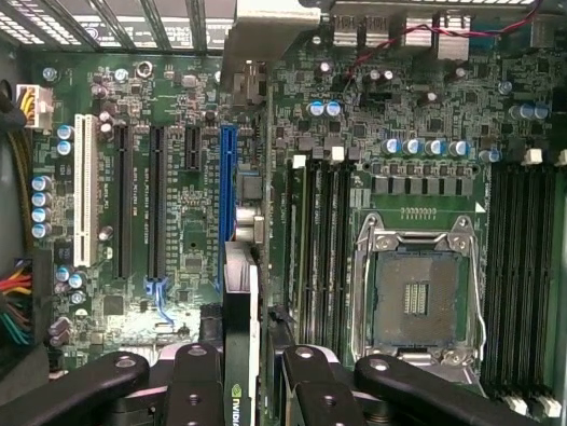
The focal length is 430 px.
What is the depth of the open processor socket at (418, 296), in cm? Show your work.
Physical span: about 7.8 cm
Edge pixels: (416, 357), (421, 230)
Apparent span = sqrt((421 - 416)^2 + (357 - 230)^2) = 127 px
Depth = focal length * physical span / apparent span = 430 * 7.8 / 127 = 26.4 cm
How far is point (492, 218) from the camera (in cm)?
25.5
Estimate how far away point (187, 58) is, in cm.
25.0
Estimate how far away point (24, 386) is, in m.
0.21
